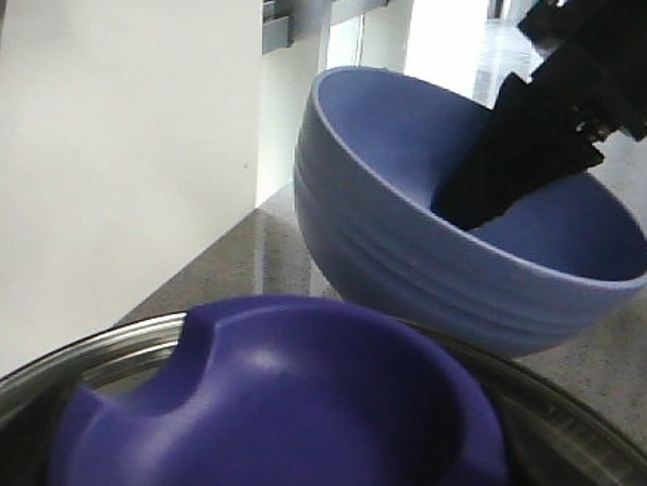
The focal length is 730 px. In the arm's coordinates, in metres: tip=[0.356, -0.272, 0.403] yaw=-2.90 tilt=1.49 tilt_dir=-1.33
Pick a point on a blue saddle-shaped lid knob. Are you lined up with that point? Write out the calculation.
Blue saddle-shaped lid knob: pixel (271, 460)
Where the gripper would land, going straight down: (269, 429)
Error right in the picture ≈ 0.000 m
Error up in the picture ≈ -0.016 m
Picture right, in the arm's axes = (cos(yaw), sin(yaw)) = (cos(-2.90), sin(-2.90)) = (-0.971, -0.239)
Picture up, in the arm's axes = (-sin(yaw), cos(yaw)) = (0.239, -0.971)
Move = error right · picture right + error up · picture up = 0.000 · (-0.971, -0.239) + (-0.016) · (0.239, -0.971) = (-0.004, 0.016) m
Goal = tip + move = (0.356, -0.272) + (-0.004, 0.016) = (0.352, -0.256) m
Distance to move = √((-0.004)² + 0.016²) = 0.016 m
Lined up (within 0.02 m)? 0.016 < 0.02, so yes
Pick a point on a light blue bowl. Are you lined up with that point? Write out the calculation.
Light blue bowl: pixel (449, 254)
Where the gripper would land, going straight down: (269, 429)
Error right in the picture ≈ 0.062 m
Error up in the picture ≈ 0.125 m
Picture right, in the arm's axes = (cos(yaw), sin(yaw)) = (cos(-2.90), sin(-2.90)) = (-0.971, -0.239)
Picture up, in the arm's axes = (-sin(yaw), cos(yaw)) = (0.239, -0.971)
Move = error right · picture right + error up · picture up = 0.062 · (-0.971, -0.239) + 0.125 · (0.239, -0.971) = (-0.030, -0.136) m
Goal = tip + move = (0.356, -0.272) + (-0.030, -0.136) = (0.326, -0.408) m
Distance to move = √((-0.030)² + (-0.136)²) = 0.139 m
Lined up (within 0.02 m)? 0.139 ≥ 0.02, so no
